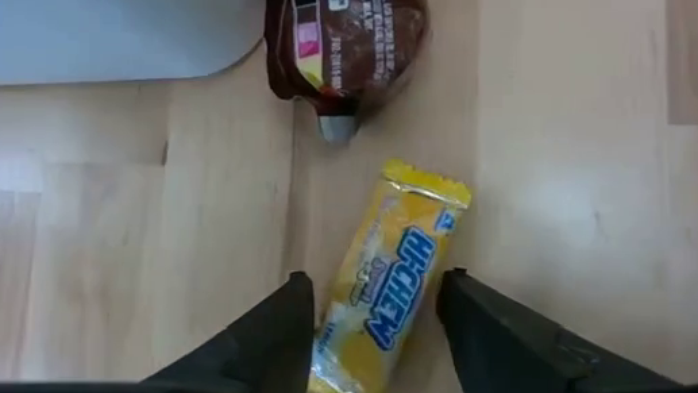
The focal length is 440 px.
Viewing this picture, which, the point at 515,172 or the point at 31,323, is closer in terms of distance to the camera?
the point at 515,172

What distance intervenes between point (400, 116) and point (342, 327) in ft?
0.18

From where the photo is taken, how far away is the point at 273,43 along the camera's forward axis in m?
0.10

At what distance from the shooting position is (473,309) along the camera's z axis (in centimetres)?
8.6

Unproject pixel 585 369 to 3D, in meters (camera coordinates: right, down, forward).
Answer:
(0.033, 0.024, 0.060)

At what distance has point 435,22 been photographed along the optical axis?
11.5 centimetres

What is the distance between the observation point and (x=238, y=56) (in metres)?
0.12

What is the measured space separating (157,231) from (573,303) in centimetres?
11.0

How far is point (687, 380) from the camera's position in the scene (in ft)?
0.31

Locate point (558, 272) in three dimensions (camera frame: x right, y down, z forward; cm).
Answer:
(4.9, 1.8, 10.2)

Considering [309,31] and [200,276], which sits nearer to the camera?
[309,31]

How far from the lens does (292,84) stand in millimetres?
98

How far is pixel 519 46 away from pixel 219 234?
92 mm

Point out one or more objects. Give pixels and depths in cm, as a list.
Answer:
- dark brown candy (344, 29): 9.6 cm
- yellow candy (398, 259): 10.1 cm

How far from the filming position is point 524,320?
0.255ft

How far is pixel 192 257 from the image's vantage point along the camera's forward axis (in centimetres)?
12.0

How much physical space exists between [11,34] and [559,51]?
0.412ft
